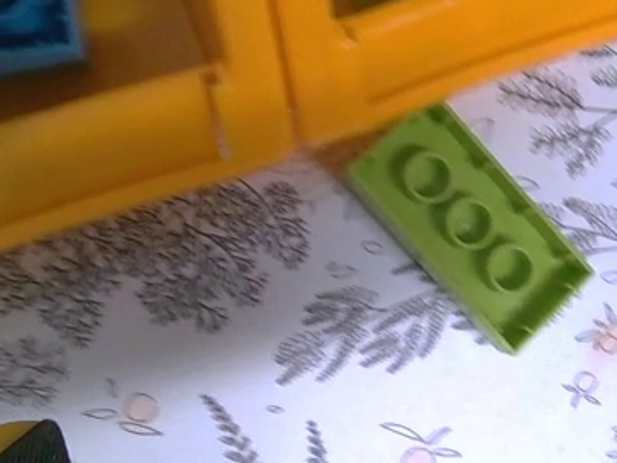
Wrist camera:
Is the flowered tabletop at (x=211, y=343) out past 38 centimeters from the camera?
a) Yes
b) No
b
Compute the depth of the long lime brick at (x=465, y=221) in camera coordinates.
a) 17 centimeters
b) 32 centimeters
a
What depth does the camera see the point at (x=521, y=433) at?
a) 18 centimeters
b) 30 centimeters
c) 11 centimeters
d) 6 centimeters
a
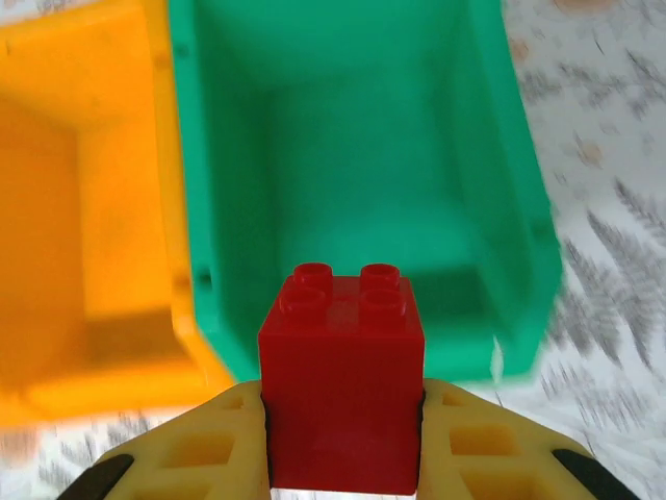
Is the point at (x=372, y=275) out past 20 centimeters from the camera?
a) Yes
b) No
b
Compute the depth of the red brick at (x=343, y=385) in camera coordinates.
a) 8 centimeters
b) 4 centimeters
a
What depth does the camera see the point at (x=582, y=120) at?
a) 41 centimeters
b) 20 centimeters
b
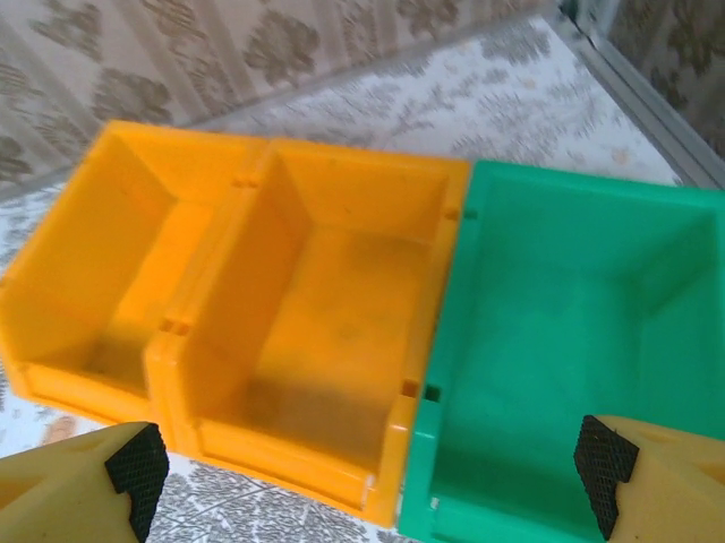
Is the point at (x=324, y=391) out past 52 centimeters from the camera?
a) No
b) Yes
a
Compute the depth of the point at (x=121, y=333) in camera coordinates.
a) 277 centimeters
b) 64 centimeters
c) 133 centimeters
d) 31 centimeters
d
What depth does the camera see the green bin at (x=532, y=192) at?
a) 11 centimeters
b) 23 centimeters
b
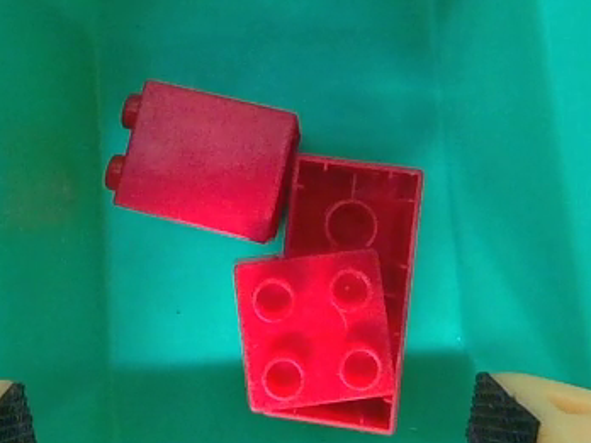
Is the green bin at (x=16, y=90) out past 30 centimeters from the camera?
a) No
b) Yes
a
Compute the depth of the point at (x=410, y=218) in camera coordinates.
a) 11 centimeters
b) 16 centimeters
b
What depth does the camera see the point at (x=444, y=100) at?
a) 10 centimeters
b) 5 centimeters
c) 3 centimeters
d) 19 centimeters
d
